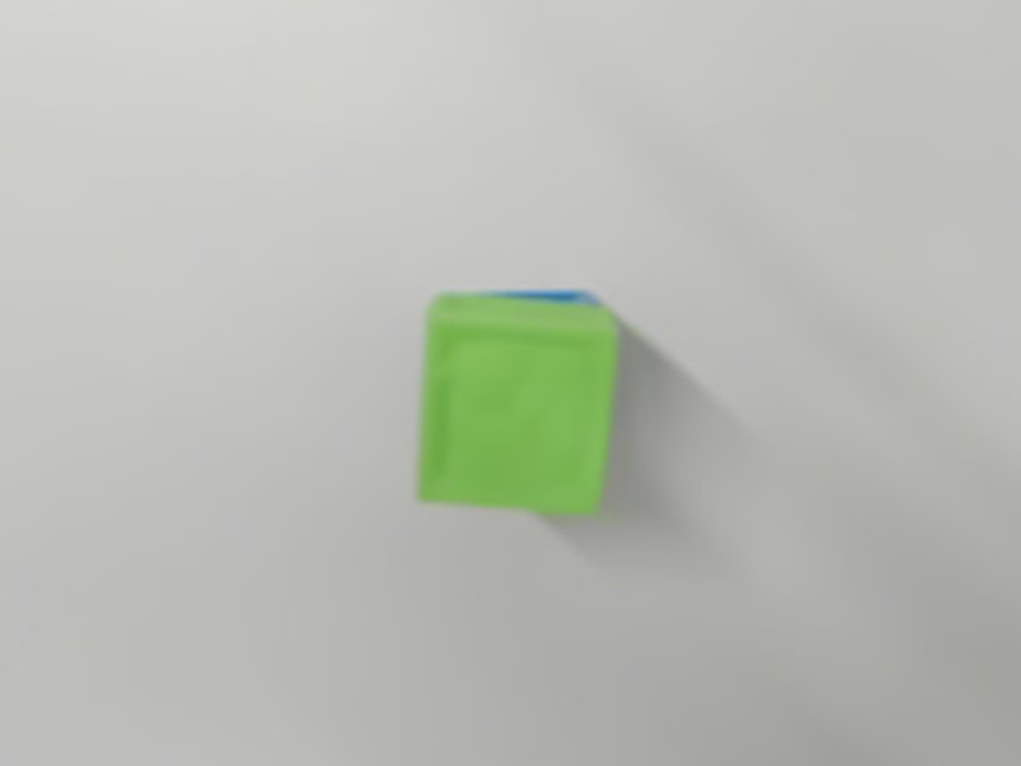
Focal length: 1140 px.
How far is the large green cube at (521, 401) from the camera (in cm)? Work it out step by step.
Physical size ~ 5.2 cm
Opposite edges: (425, 396), (610, 407)
Apparent size = sqrt((610 - 425)**2 + (407 - 396)**2) = 185 px
Distance from the camera = focal length * physical size / apparent size = 1140 * 5.2 / 185 = 32.0 cm
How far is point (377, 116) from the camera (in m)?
0.397
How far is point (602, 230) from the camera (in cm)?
40.9
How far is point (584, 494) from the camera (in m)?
0.326
